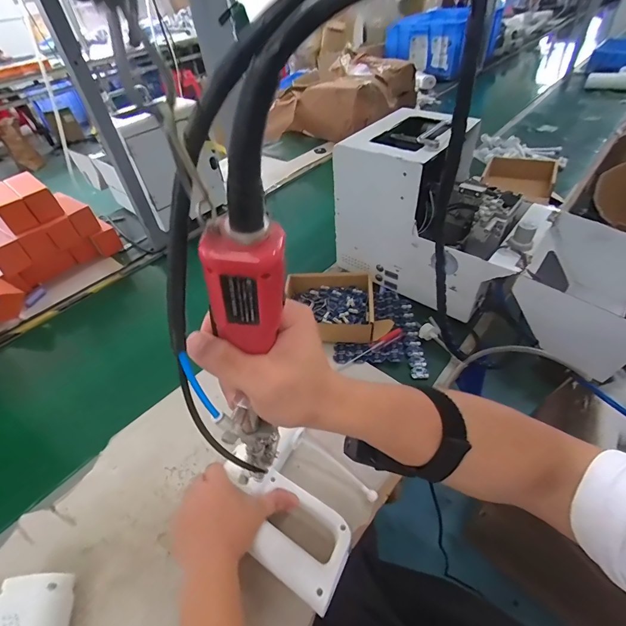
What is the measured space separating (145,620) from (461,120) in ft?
2.027

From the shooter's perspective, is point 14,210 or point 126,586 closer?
point 126,586

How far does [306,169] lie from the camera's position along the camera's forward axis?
1.165m

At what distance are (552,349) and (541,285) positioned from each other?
128 millimetres

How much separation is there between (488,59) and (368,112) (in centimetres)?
131.2

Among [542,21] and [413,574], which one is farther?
[542,21]

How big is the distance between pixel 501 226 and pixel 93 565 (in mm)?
729

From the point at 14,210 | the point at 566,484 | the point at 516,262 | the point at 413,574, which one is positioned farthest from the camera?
the point at 14,210

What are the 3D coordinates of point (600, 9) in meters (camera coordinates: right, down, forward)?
(1.414, -1.493, 1.716)

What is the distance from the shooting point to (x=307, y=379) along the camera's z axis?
0.732 ft

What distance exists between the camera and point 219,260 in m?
0.161

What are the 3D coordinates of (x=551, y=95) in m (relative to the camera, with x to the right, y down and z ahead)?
(0.980, -0.897, 1.434)

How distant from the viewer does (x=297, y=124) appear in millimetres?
1352

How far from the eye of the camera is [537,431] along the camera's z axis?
0.966ft

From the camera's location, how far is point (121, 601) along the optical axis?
403 millimetres

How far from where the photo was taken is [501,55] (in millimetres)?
1842

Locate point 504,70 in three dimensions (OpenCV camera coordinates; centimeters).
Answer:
(108.2, -137.1, 196.6)

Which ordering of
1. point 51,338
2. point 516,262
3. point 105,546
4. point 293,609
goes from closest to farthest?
point 293,609
point 105,546
point 516,262
point 51,338

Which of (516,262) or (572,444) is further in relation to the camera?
(516,262)

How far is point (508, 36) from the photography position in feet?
5.646

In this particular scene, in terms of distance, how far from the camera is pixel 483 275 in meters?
0.550

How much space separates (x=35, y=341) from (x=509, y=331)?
1.004 metres

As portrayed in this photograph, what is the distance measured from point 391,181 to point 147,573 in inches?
24.88
